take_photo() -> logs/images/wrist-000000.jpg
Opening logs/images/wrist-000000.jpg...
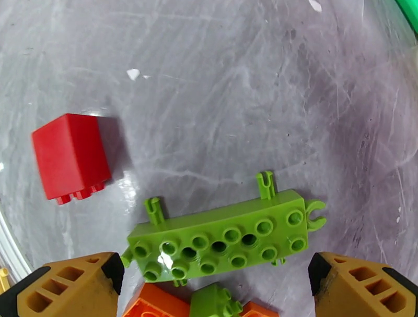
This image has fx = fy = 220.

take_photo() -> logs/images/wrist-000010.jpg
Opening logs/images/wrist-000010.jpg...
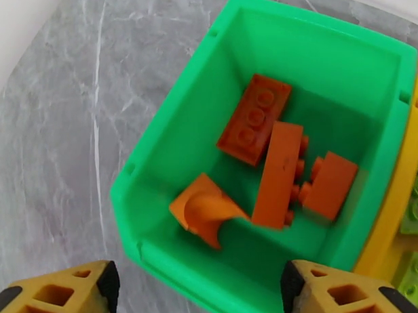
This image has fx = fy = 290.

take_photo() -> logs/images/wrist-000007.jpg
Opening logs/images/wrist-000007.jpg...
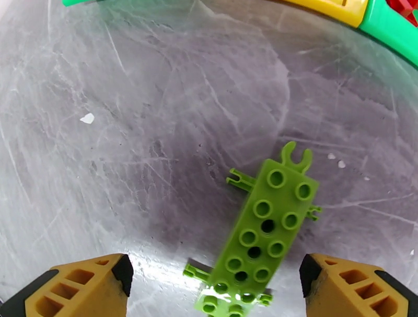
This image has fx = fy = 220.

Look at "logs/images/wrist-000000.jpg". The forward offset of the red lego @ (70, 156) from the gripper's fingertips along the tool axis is 0.8 in.
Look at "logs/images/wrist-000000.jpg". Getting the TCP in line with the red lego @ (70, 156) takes 2.8 in to the left and 1.8 in up.
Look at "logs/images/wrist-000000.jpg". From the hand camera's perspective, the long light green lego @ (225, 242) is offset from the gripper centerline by 0.1 in up.
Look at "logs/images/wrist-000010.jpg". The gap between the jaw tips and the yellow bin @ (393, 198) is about 3.3 in.
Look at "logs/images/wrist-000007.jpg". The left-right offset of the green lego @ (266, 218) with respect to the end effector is 0.9 in to the right.
